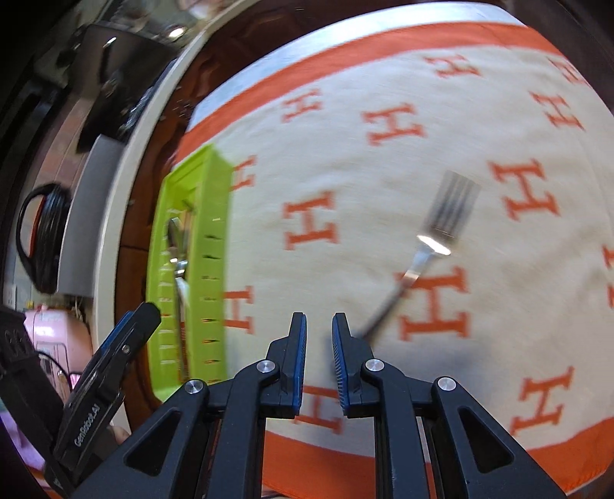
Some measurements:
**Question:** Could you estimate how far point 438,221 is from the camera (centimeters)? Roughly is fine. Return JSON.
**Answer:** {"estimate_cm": 14}

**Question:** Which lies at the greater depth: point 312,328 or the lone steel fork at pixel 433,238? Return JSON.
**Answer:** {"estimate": "point 312,328"}

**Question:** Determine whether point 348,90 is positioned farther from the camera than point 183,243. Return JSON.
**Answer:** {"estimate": false}

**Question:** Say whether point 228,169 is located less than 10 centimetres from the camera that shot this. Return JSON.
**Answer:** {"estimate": false}

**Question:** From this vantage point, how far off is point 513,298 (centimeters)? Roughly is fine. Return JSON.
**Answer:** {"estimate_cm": 11}

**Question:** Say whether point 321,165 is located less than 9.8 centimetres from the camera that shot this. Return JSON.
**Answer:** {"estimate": false}

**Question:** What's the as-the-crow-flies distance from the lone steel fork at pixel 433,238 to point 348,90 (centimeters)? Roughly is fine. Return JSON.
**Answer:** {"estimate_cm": 18}

